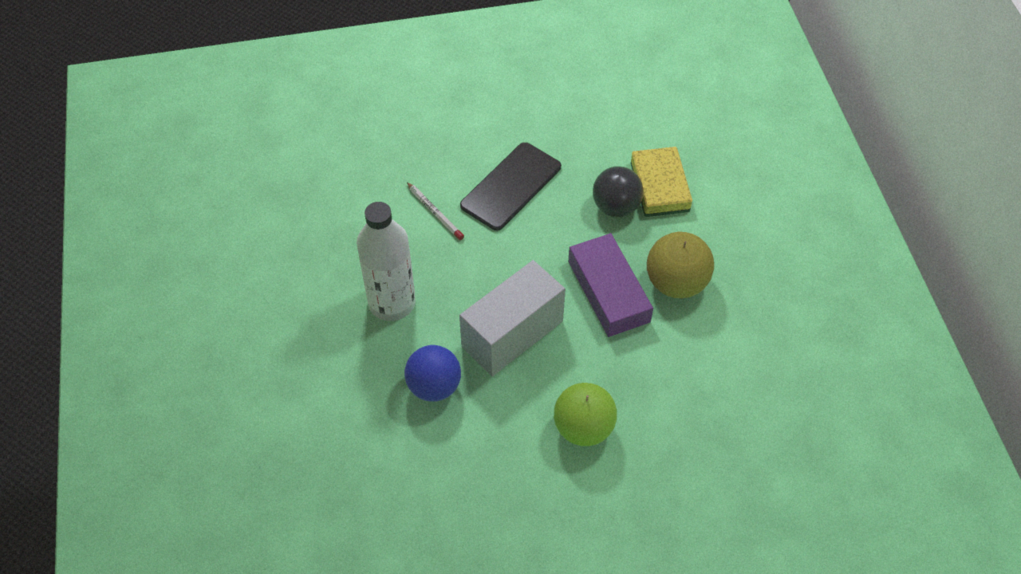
From the lens, the ball at (x=432, y=373) is about 1.3 metres away.
Looking through the camera, the box at (x=610, y=285) is about 1.4 metres away.
The direct distance between the sponge at (x=662, y=181) and the surface at (x=463, y=481) works out to 0.5 metres.
From the surface at (x=364, y=194) to the box at (x=610, y=285) it is 0.4 metres.
Relative to the camera, the surface at (x=314, y=363) sits at a depth of 1.4 metres.
